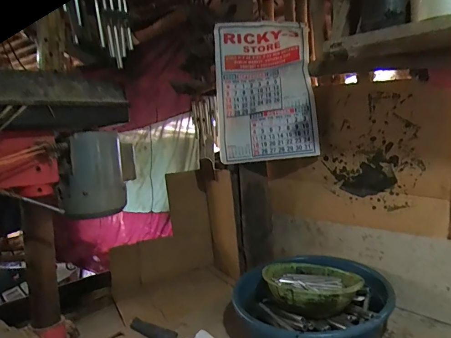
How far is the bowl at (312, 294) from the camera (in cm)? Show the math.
Opposite edges: (261, 273), (363, 287)
Real size ≈ 24.1 cm
Size in the image = √((363 - 261)² + (287 - 273)²) = 103 px
Focal length ≈ 370 px
Distance = focal length × real size / size in the image = 370 × 24.1 / 103 = 86.6 cm
